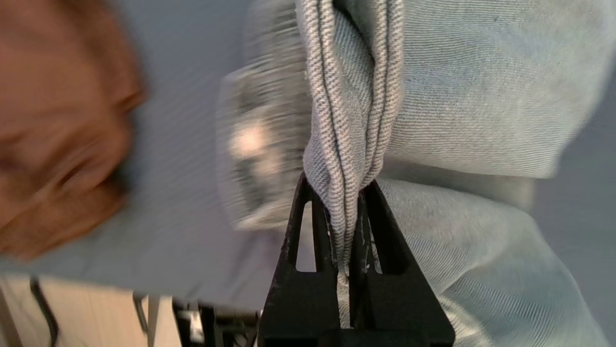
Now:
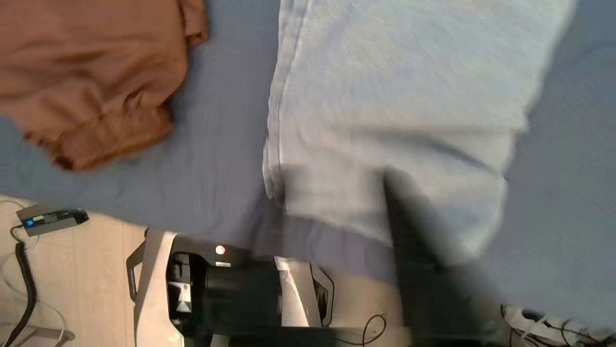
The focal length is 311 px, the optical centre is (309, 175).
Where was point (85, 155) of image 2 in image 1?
[28, 248]
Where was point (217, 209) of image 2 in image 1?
[192, 282]
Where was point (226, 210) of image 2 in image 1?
[202, 283]
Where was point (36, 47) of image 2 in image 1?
out of view
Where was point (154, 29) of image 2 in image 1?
[79, 104]
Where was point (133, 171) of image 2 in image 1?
[96, 248]
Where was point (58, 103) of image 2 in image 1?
out of view
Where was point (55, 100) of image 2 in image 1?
out of view
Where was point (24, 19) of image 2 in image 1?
out of view
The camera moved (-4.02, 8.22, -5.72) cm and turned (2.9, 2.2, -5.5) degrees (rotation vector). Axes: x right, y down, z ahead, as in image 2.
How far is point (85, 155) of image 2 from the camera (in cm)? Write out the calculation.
Match in image 1: (28, 248)
Lens distortion: small
Corrected for the turn = (28, 248) rotated by (-2.9, -2.2, 5.5) degrees = (-5, 238)
Disparity in x = -5 - 85 = -90 px
Pixels from centre = -5 - 309 = -314 px
Depth = (focal length × move right - pixels from centre × move ahead) / disparity = (311 × (-4.02) - (-314) × (-5.72)) / (-90) = (-1250.22 - 1796.08) / (-90) = -3046.3 / (-90) = 33.8 cm
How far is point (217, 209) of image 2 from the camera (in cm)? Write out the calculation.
Match in image 1: (192, 282)
Lens distortion: small
Corrected for the turn = (192, 282) rotated by (-2.9, -2.2, 5.5) degrees = (165, 289)
Disparity in y = 289 - 209 = 80 px
Pixels from centre = 289 - 175 = 114 px
Depth = (focal length × move down - pixels from centre × move ahead) / disparity = (311 × 8.22 - 114 × (-5.72)) / 80 = (2556.42 - (-652.08)) / 80 = 3208.5 / 80 = 40.1 cm
